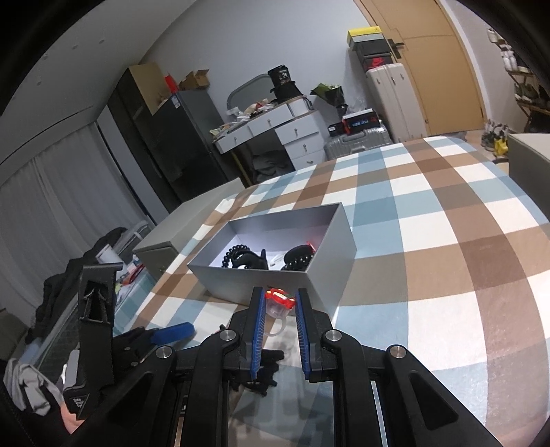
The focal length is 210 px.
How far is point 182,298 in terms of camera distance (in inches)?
12.72

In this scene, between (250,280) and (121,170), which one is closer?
(250,280)

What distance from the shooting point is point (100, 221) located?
2.321 m

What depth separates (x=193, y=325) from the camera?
9.14 inches

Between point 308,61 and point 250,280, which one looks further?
point 308,61

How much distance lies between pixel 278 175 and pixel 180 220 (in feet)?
4.876

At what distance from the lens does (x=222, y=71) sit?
5.526 feet

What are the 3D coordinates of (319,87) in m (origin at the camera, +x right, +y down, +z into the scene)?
(0.314, -1.249, 1.405)

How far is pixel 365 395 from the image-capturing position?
4.6 cm

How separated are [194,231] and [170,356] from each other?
53.1cm

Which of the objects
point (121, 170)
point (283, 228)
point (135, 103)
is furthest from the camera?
point (121, 170)

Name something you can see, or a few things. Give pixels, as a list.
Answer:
- box (277, 283)
- clear ring (280, 303)

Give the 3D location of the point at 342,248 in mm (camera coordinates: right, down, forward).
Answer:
(59, 9, 197)

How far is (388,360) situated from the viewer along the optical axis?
60 mm

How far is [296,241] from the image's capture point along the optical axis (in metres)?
0.269

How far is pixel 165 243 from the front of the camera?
50.9 centimetres

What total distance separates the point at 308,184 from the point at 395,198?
24.2 cm

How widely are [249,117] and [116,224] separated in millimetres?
2578
